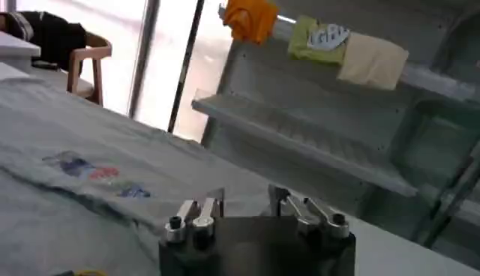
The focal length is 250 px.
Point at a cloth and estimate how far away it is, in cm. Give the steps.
Position in the image: (376, 58)
Edge pixels: (345, 54), (401, 70)
Span in pixels = sqrt((401 - 345)^2 + (70 - 54)^2) = 58 px
Actual span ≈ 18.6 cm
Distance = focal length * actual span / span in pixels = 250 * 18.6 / 58 = 80.2 cm
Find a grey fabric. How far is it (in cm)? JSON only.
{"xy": [52, 124], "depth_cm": 37.2}
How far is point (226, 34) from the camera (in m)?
1.474
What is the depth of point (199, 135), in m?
1.688
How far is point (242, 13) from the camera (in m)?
0.866
